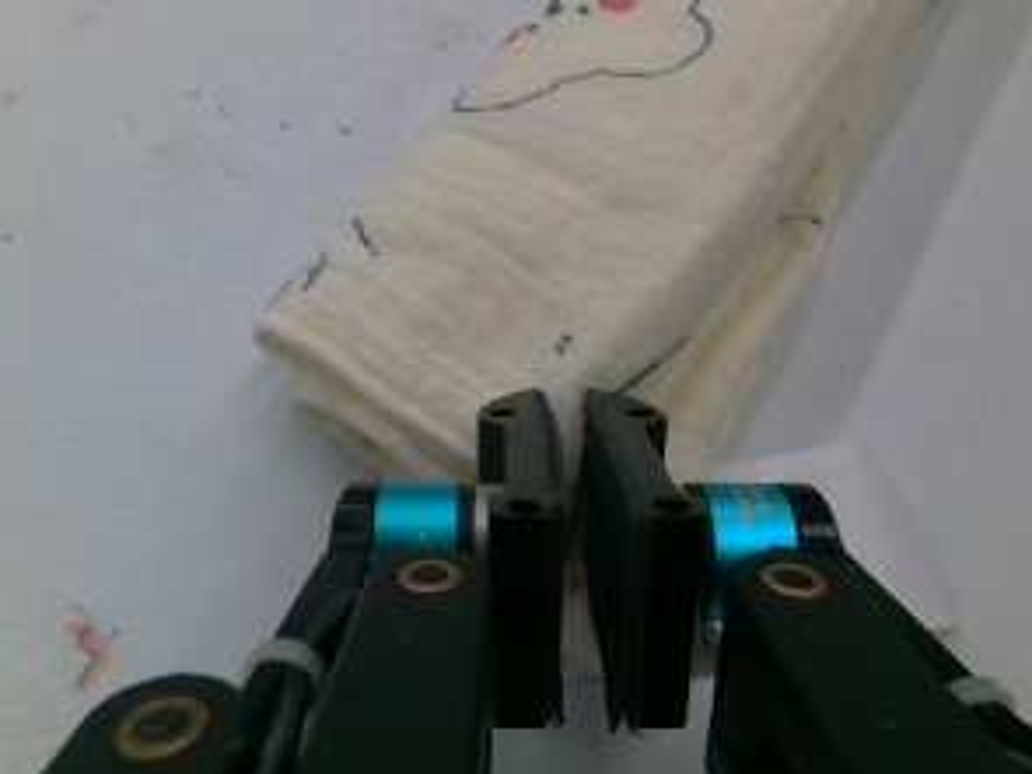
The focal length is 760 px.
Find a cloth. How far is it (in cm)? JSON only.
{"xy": [578, 253], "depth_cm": 12.3}
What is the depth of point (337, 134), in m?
0.18
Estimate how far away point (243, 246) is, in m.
0.16
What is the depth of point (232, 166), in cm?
16.9
